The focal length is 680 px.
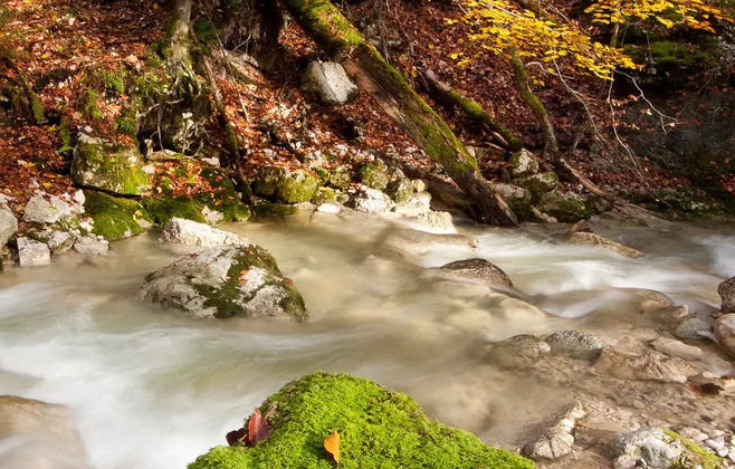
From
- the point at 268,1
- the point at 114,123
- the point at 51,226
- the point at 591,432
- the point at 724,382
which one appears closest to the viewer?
the point at 591,432

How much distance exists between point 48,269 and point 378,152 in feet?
19.4

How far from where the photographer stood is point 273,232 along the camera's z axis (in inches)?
368

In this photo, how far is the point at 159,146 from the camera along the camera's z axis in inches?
385

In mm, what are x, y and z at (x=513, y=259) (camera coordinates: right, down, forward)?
(1894, 348, 9460)

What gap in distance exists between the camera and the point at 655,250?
10.4m

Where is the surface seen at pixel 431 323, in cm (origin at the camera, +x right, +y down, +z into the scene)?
(61, 90, 699)

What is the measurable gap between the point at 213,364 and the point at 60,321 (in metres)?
1.81

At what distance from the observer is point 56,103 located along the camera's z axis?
904 centimetres

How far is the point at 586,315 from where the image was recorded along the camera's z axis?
7.34 m

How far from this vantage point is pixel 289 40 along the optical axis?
12348mm

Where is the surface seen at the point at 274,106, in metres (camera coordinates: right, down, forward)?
(-1.61, -2.14, 11.45)

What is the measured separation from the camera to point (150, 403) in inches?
210

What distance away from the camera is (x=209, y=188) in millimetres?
9595

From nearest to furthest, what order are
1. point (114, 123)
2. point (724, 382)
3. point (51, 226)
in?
point (724, 382), point (51, 226), point (114, 123)

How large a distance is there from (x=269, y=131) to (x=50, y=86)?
3.40 meters

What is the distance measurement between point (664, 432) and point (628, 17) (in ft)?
31.4

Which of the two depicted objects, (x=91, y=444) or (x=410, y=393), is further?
(x=410, y=393)

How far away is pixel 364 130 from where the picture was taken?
11.8 m

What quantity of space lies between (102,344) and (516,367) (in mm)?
3717

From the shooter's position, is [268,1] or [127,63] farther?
[268,1]

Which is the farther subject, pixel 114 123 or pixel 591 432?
pixel 114 123

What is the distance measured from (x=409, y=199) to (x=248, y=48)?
4119 mm
